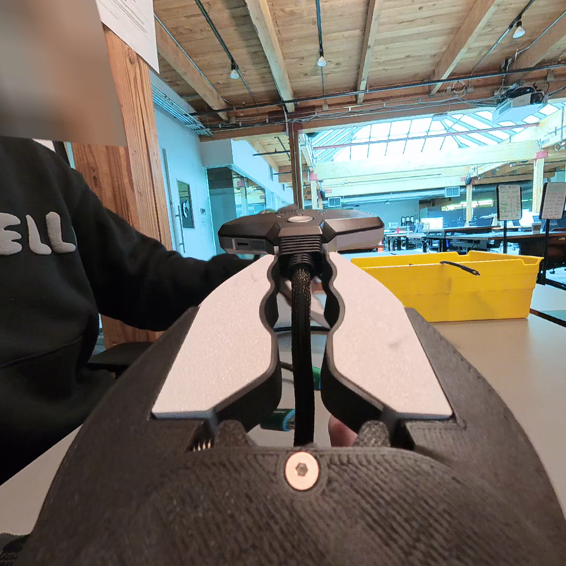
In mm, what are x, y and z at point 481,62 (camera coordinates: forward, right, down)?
(4102, 3119, -3462)

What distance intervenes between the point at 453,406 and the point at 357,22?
15.249ft

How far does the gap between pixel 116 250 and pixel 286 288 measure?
13.61 inches

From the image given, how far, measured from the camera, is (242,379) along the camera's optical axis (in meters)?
0.07

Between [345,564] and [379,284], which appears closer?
[345,564]

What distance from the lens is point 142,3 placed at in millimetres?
899

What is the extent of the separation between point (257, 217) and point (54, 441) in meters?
0.34

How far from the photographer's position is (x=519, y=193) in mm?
2372

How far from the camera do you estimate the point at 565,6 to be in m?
3.09

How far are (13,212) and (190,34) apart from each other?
176.01 inches

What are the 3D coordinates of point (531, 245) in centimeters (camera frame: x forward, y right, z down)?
(278.6, 264.4, -40.0)

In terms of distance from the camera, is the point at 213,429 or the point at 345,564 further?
the point at 213,429

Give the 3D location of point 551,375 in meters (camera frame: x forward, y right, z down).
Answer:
(0.277, 0.282, 0.097)

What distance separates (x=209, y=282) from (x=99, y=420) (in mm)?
439

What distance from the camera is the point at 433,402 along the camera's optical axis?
0.209ft

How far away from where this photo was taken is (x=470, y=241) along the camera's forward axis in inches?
130.39

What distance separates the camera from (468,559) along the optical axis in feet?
0.13

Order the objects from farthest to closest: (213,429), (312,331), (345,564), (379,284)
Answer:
(312,331)
(379,284)
(213,429)
(345,564)

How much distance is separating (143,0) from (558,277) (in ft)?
18.24

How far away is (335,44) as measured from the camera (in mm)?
3680

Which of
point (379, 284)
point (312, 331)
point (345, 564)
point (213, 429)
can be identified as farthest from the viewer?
point (312, 331)

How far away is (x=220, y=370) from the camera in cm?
7.4
